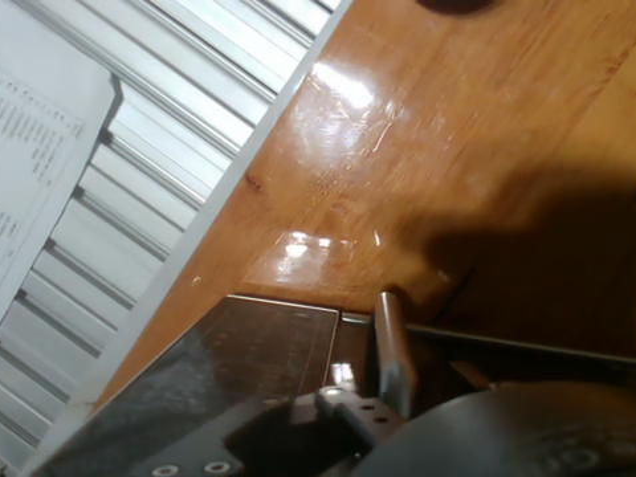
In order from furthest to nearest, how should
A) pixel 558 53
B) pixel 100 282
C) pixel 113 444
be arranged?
pixel 100 282 > pixel 558 53 > pixel 113 444

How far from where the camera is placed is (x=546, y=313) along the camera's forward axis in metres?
0.41

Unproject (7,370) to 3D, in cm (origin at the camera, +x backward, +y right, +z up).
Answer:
(-44.5, -23.4, -9.9)

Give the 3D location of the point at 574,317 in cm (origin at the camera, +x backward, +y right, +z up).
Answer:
(-40.7, 17.1, -5.3)

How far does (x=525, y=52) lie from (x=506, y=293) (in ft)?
0.52

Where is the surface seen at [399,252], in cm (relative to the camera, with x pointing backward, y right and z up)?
(-41.1, 5.6, -1.0)

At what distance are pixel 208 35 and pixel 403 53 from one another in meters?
0.13

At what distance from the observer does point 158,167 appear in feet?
1.37

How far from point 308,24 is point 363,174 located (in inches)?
4.15

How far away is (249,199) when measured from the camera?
41.5 cm

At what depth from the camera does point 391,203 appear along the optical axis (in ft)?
1.34

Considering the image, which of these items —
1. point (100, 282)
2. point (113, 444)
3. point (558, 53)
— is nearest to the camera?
point (113, 444)

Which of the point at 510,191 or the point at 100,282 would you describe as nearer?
the point at 510,191

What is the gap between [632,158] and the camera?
0.39 meters

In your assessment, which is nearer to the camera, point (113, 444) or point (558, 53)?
point (113, 444)

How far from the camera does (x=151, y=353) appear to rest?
434 millimetres

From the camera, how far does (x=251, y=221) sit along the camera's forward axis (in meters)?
0.42

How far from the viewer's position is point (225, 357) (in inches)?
10.81

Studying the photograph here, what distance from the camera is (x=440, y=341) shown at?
0.41 meters

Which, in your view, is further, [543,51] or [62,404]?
[62,404]

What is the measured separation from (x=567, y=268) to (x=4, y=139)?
0.40 metres

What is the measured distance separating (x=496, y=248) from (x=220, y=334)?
0.655 feet

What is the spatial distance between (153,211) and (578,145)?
289 mm
